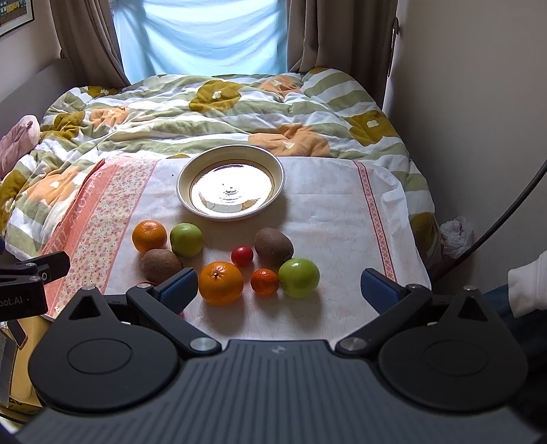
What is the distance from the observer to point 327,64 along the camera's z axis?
46.81 inches

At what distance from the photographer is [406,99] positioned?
3.694ft

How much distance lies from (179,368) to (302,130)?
956mm

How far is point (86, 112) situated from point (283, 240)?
128.1 centimetres

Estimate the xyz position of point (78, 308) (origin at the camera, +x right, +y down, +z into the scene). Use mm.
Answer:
(-69, 34, 63)

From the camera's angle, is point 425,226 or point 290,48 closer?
point 425,226

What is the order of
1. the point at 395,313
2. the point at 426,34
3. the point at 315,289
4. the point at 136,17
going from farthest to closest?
the point at 136,17 > the point at 426,34 > the point at 315,289 > the point at 395,313

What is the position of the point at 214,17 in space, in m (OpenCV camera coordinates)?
(-0.388, -1.213, 1.219)

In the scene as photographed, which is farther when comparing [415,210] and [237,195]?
[415,210]

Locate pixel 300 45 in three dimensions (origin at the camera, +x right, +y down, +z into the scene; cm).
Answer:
(13.0, -91.3, 118.9)

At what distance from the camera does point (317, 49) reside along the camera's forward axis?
1134 millimetres

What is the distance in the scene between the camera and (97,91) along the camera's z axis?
1218 mm

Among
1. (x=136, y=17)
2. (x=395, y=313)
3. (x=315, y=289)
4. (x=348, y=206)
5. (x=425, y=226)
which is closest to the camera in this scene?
(x=395, y=313)

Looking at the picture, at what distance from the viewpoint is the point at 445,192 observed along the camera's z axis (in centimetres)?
87.9

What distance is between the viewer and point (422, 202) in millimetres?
670

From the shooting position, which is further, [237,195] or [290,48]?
[290,48]

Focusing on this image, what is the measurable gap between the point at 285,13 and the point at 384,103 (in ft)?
2.751

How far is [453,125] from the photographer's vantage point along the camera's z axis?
0.781m

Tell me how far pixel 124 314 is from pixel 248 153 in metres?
0.475

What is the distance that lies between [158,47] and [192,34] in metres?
0.262

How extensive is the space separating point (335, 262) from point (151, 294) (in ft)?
1.086

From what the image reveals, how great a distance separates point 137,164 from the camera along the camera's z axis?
1.780 ft

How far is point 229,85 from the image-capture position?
1.075m
